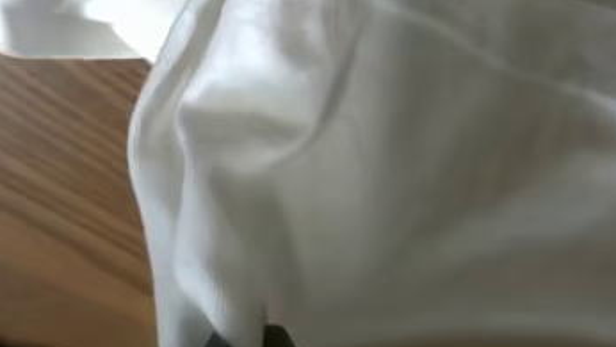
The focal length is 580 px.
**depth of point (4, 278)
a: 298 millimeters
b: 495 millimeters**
a

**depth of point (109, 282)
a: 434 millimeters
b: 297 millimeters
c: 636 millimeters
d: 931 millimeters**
b

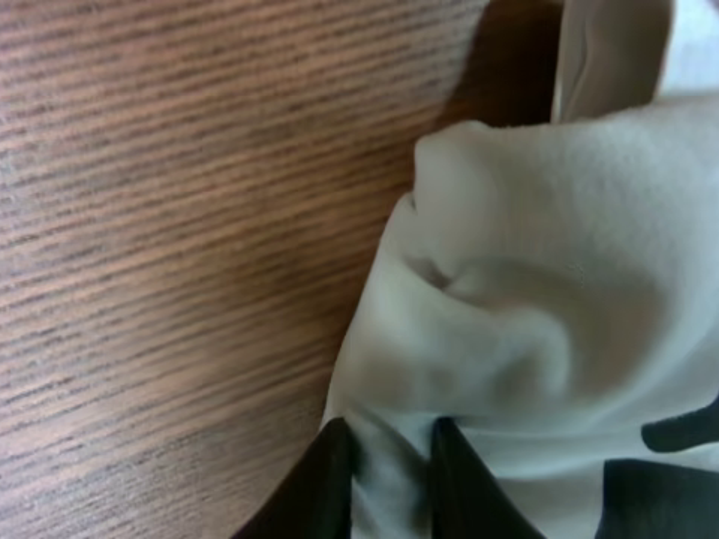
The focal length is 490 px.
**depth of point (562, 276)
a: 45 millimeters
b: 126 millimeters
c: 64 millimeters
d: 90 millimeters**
d

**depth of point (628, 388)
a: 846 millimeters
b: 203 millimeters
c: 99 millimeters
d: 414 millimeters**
c

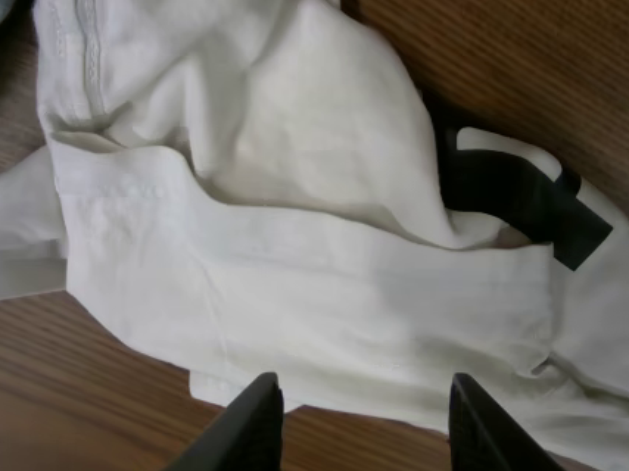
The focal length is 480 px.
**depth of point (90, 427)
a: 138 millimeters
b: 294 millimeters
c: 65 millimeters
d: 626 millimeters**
b

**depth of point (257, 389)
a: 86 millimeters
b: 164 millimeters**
a

